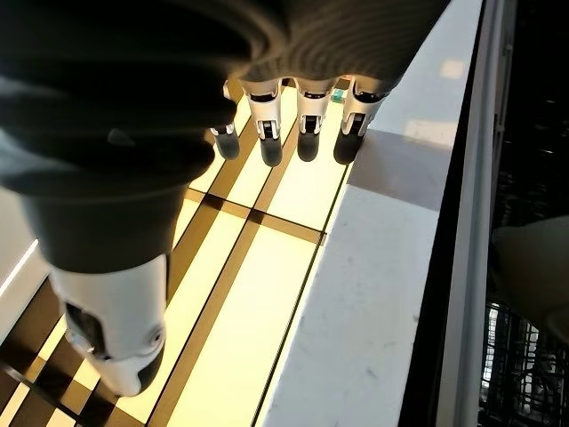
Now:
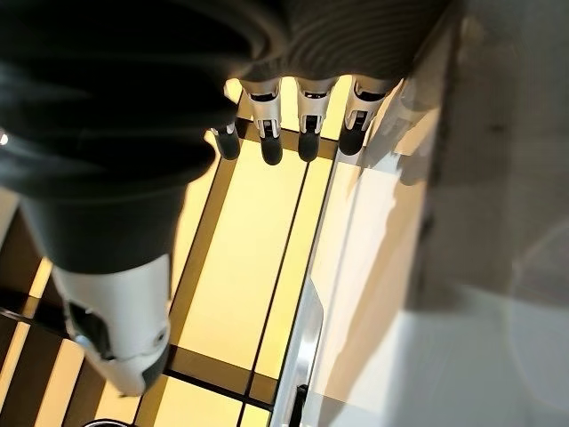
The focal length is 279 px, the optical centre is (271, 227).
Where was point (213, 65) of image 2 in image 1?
on the gripper
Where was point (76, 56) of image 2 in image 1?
on the gripper
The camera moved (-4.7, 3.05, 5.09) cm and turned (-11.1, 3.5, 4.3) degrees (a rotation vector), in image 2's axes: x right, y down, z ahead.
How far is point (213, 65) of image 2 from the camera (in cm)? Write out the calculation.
Same point in image 1: it moves with the camera, so can't triangulate
Depth ≈ 5.4 cm
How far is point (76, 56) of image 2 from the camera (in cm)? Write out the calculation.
Same point in image 1: it moves with the camera, so can't triangulate
Depth ≈ 4.4 cm
